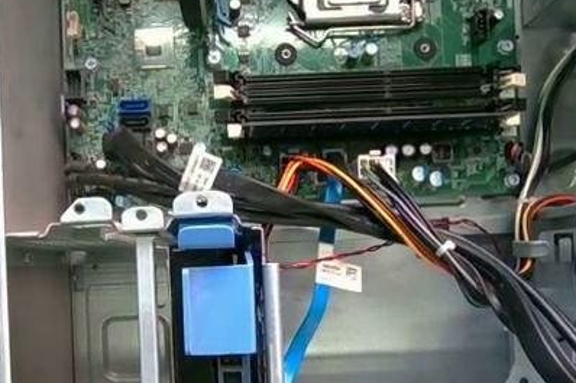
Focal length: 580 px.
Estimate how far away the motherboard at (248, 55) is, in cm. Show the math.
Actual span ≈ 24.2 cm
Opposite edges: (65, 55), (517, 55)
Span in pixels = 517 − 65 = 452 px
Distance = focal length × actual span ÷ span in pixels = 580 × 24.2 ÷ 452 = 31.1 cm
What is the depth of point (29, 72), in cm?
25.8
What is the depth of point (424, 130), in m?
0.303
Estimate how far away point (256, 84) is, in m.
0.299
